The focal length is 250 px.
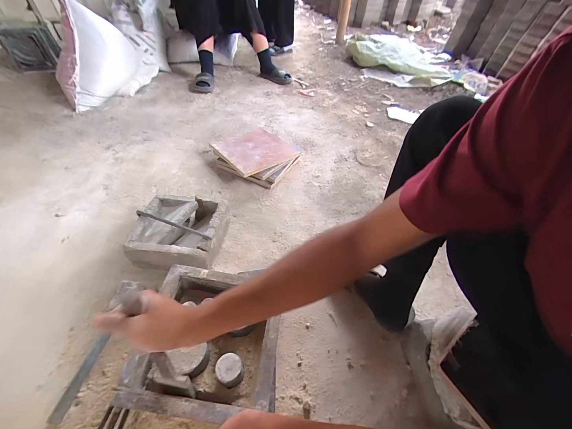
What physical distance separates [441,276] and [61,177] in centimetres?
125.2

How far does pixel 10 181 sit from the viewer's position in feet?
2.668

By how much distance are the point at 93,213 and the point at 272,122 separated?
0.811m

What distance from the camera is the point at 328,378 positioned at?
54.5 centimetres

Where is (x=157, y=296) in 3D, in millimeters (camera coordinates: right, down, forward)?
(-168, 108, 327)

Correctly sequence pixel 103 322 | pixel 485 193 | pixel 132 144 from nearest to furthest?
pixel 485 193, pixel 103 322, pixel 132 144

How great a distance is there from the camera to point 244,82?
1473mm

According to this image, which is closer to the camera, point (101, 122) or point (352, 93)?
point (101, 122)

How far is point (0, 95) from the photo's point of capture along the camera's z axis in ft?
3.876

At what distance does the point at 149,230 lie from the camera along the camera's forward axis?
66.2 centimetres

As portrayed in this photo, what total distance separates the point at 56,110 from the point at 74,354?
1.101 meters

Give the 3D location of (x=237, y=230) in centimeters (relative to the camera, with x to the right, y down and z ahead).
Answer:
(-15.2, 5.0, 78.0)

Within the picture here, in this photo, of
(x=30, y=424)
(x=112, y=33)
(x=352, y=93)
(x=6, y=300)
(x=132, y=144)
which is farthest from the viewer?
(x=352, y=93)

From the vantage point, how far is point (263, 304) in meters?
0.331

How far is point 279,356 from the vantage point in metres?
0.560

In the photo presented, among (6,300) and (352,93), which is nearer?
(6,300)

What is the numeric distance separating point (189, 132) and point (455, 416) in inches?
46.47

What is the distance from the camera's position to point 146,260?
631 millimetres

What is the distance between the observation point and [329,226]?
825 mm

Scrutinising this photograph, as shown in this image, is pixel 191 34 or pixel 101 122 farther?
pixel 191 34

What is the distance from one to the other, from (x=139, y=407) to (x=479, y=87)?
8.413 feet

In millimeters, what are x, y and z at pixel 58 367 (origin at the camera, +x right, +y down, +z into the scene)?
(-466, 312, 510)

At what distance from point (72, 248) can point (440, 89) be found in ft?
7.090
